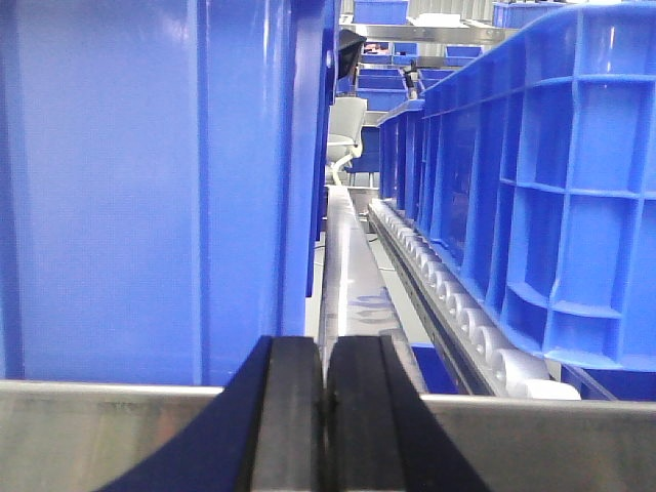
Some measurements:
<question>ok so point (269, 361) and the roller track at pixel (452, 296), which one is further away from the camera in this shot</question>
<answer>the roller track at pixel (452, 296)</answer>
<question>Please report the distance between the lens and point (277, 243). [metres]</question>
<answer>0.211 metres</answer>
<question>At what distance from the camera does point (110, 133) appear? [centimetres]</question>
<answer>19.1 centimetres</answer>
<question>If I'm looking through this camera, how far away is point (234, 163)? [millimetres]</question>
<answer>199 millimetres</answer>
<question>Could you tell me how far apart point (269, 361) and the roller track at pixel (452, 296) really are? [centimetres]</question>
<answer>31.1 centimetres</answer>
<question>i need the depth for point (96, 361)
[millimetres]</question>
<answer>213 millimetres</answer>
